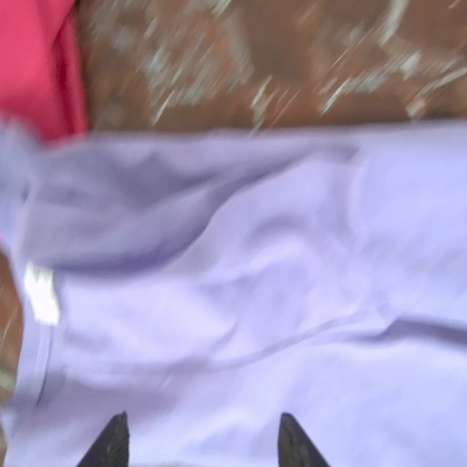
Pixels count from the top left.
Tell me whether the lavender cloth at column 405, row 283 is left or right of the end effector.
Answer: right
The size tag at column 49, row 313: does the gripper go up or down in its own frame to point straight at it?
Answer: down
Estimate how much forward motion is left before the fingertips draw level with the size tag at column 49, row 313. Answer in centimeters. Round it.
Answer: 9
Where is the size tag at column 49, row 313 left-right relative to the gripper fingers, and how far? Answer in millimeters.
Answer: 89 to the left
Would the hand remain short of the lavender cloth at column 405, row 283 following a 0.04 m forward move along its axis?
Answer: yes
